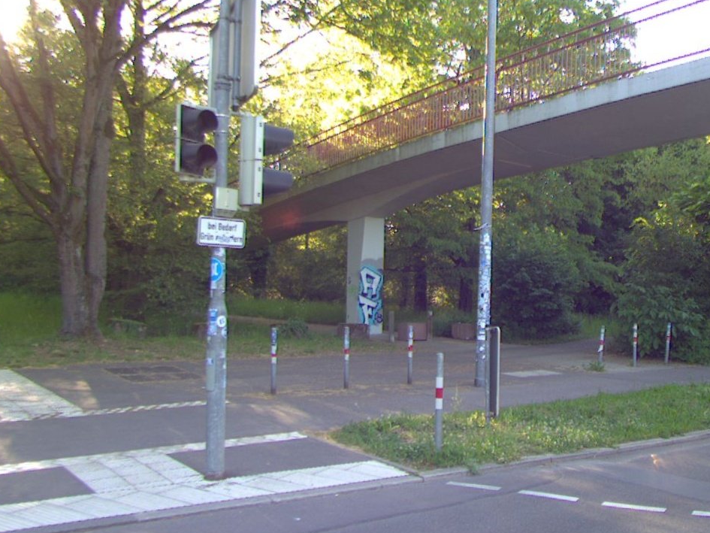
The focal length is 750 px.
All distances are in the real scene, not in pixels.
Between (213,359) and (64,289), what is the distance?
13.6 ft

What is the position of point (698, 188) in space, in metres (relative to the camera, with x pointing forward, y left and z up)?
(20.96, -9.98, 2.20)

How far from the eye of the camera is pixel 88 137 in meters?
15.6

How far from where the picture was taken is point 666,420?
8.99 meters

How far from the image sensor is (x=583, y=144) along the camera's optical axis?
17749 mm

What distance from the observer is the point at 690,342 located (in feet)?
57.3

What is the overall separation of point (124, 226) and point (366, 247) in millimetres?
7536

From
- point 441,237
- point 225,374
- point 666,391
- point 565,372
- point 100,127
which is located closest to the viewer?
point 666,391

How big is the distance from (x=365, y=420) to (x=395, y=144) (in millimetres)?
12863

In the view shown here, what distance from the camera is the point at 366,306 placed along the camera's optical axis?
24.5m

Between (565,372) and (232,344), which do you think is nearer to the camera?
(565,372)

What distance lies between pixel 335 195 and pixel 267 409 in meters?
15.5

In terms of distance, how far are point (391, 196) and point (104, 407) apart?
581 inches

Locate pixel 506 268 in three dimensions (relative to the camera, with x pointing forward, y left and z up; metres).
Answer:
(22.93, -4.76, -0.04)

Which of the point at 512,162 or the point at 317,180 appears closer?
the point at 512,162

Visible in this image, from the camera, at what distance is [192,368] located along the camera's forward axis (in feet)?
44.6

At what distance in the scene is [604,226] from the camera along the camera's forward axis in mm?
38587

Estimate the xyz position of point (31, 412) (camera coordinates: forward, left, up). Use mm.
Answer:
(9145, 3778, -1662)

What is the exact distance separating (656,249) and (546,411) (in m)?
10.2

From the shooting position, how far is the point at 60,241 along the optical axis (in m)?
16.6

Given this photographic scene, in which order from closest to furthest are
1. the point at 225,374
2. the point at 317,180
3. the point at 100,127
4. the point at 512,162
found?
the point at 225,374 → the point at 100,127 → the point at 512,162 → the point at 317,180

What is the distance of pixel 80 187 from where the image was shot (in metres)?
15.9

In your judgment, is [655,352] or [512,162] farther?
[512,162]
